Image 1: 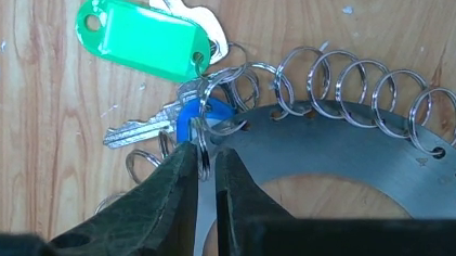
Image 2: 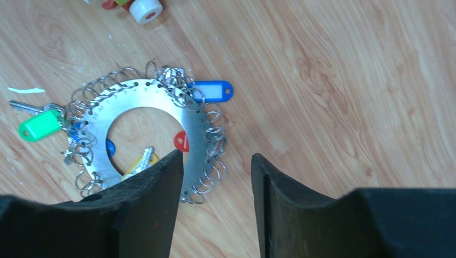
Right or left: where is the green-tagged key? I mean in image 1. Left.
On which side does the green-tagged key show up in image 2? Left.
